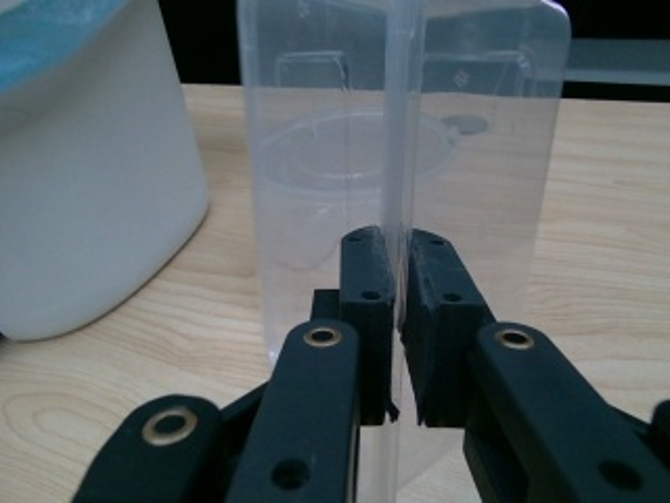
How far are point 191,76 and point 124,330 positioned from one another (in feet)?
4.735

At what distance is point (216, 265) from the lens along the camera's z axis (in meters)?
0.301

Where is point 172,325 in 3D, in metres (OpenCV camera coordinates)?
(-0.091, 0.042, 0.261)

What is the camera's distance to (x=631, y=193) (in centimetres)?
31.2

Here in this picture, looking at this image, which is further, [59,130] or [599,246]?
[599,246]

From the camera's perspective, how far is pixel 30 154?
0.212 meters

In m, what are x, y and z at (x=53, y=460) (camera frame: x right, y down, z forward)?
(-0.122, 0.091, 0.202)

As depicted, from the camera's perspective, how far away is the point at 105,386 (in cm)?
23.1

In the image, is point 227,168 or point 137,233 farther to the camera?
point 227,168

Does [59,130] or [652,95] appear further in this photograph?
[652,95]

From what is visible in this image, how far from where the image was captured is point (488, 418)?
70mm

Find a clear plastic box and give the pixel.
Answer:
[331, 158]

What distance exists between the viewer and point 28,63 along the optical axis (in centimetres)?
18.6

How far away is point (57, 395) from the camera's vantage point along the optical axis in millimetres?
231

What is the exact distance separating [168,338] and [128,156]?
0.104 metres

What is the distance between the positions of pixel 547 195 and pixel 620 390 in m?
0.164

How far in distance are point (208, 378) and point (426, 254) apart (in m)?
0.168

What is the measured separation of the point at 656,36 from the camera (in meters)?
1.471
